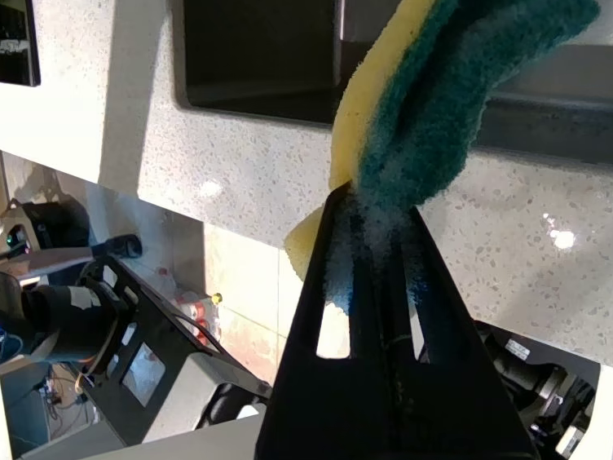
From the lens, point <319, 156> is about 14.5 inches away.
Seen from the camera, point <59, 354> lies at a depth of 23.1 inches.
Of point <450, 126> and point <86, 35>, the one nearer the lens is point <450, 126>.
